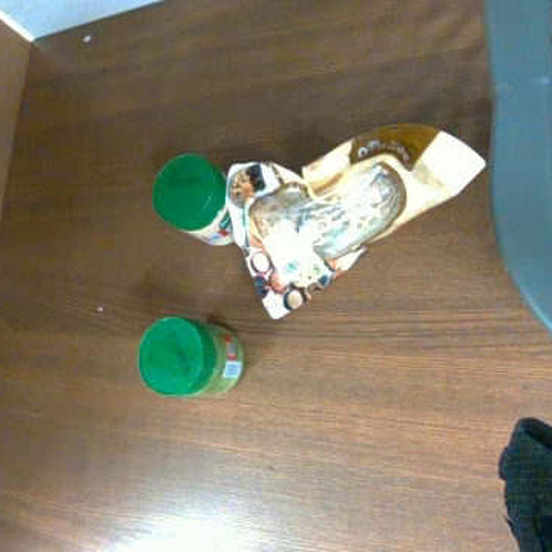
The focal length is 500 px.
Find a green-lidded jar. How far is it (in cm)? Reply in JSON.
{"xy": [190, 354], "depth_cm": 41.0}
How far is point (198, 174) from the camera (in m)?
0.44
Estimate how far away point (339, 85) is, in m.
0.49
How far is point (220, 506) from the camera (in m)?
0.46
